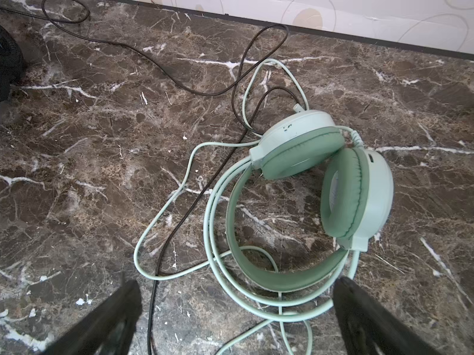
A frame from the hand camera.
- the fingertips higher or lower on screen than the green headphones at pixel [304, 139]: lower
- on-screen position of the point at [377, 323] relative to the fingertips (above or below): below
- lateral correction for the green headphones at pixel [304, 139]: right
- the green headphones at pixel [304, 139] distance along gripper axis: 5.4 inches
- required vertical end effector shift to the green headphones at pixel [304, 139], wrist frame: up 1.0 inches
